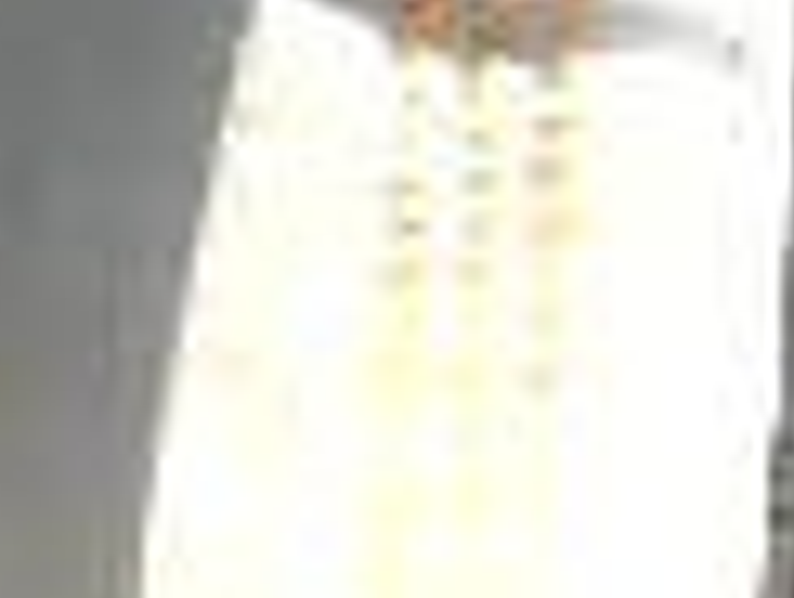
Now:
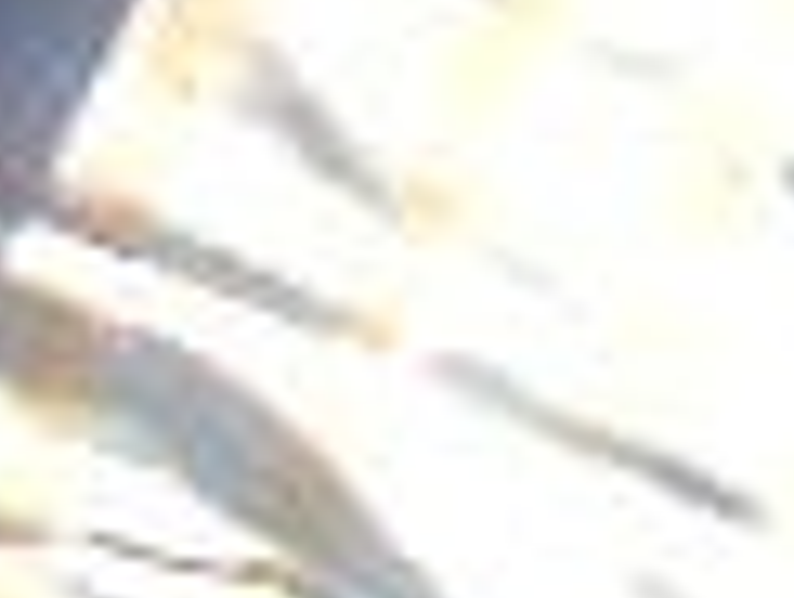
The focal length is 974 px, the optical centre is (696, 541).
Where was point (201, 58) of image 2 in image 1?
out of view
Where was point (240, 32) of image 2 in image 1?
out of view
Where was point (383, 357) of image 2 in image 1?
out of view
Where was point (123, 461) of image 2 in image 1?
out of view
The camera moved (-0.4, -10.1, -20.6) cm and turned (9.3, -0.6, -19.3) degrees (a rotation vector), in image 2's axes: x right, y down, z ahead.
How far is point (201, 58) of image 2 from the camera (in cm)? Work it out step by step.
In image 1: out of view, so can't triangulate
Depth: about 18.5 cm
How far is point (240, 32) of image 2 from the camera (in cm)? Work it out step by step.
In image 1: out of view, so can't triangulate
Depth: about 18.7 cm
